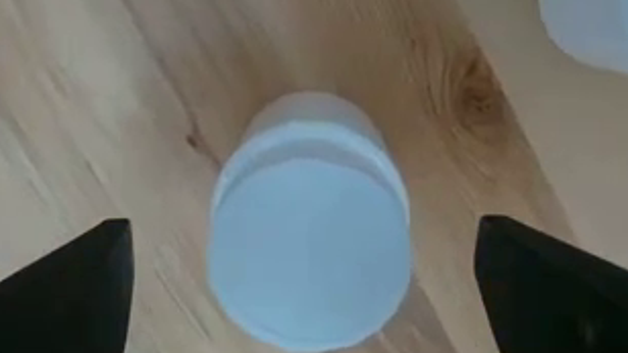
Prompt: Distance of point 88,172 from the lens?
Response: 7.2 inches, roughly.

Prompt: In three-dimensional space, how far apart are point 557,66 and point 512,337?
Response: That's roughly 3.9 inches.

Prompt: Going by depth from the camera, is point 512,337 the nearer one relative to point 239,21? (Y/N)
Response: Y.

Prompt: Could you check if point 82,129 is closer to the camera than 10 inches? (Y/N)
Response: Y.

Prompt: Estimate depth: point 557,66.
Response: Approximately 6.9 inches.

